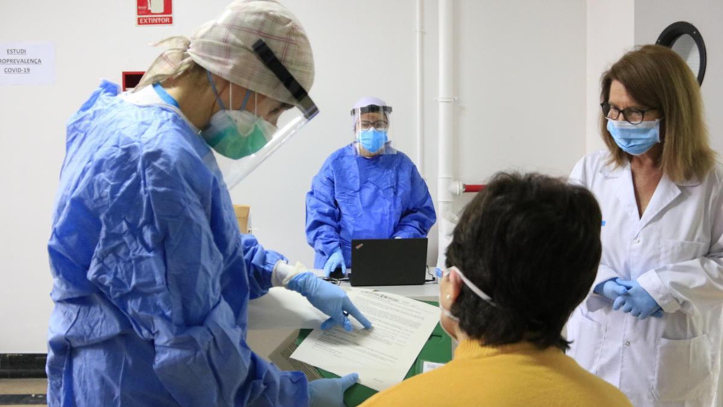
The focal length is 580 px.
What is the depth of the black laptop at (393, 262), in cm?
187.1
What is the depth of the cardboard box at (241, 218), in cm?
280.5
